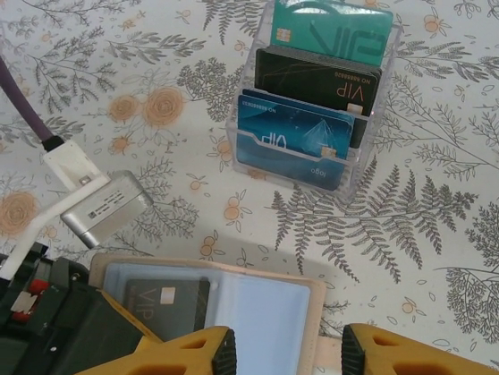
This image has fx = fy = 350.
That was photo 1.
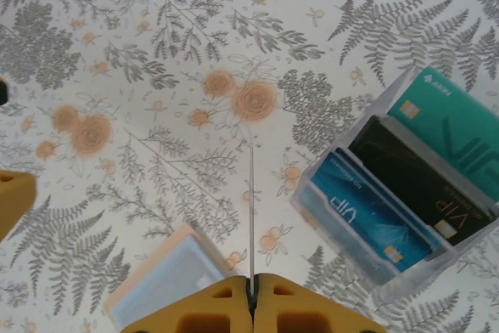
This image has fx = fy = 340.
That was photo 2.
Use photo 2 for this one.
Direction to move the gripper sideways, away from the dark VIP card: left.
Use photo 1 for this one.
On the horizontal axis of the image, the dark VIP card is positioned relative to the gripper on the right.
